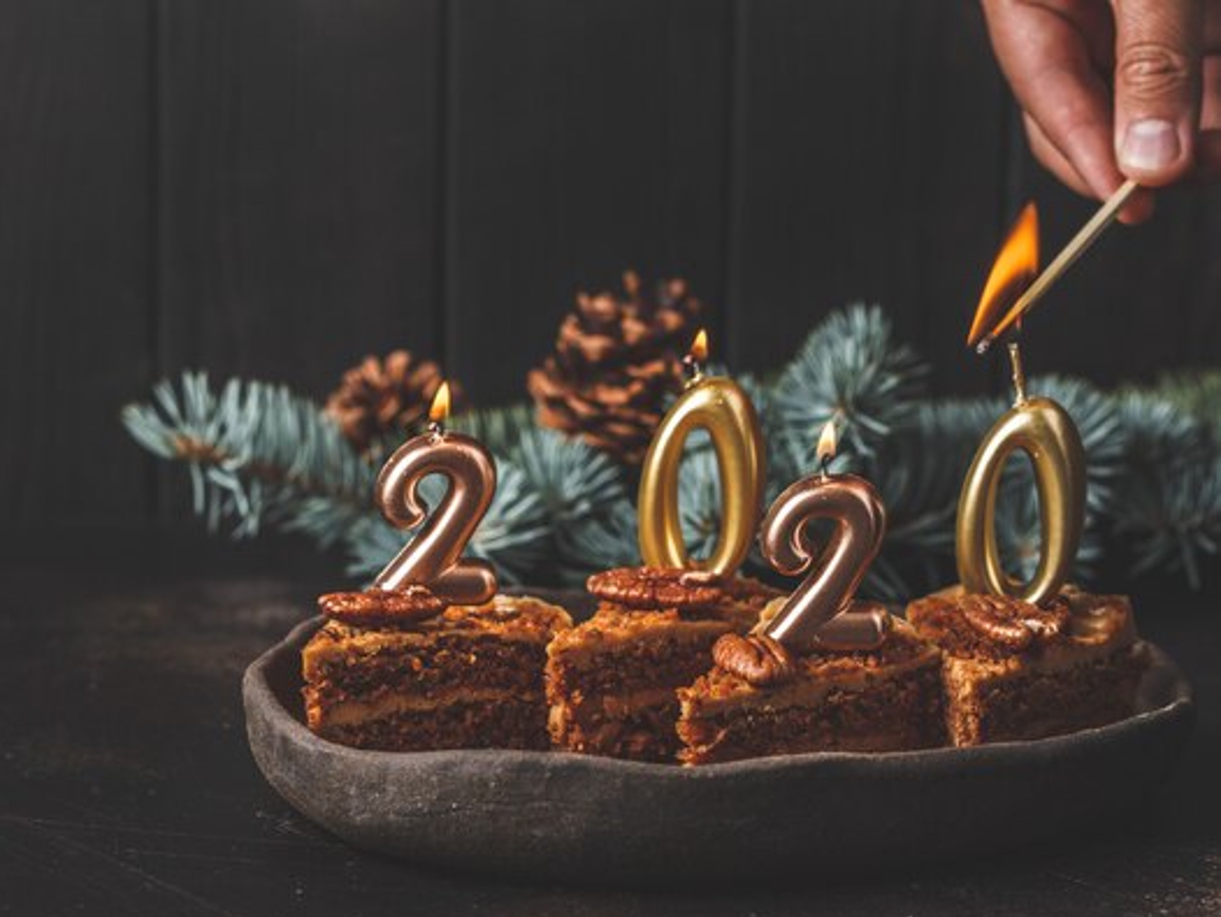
How much further away from here is pixel (1015, 177) than the layered cake seen at (813, 699)?
Options: 1.100 m | 0.585 m
0.585 m

2 m — is the pine cone seen at (616, 365) closer than that to the camera?
Options: No | Yes
Yes

Can you tell how far the number candle seen at (1029, 439) is from the camera?
Options: 0.497 m | 0.829 m | 1.384 m
0.829 m

Which is nearest the camera out of pixel (941, 358) and the pecan nut seen at (660, 588)?
Options: pixel (941, 358) | the pecan nut seen at (660, 588)
the pecan nut seen at (660, 588)

Looking at this photo, is the wooden matchstick or the dark ceramic plate farther from where the picture was taken?
Options: the wooden matchstick | the dark ceramic plate
the wooden matchstick

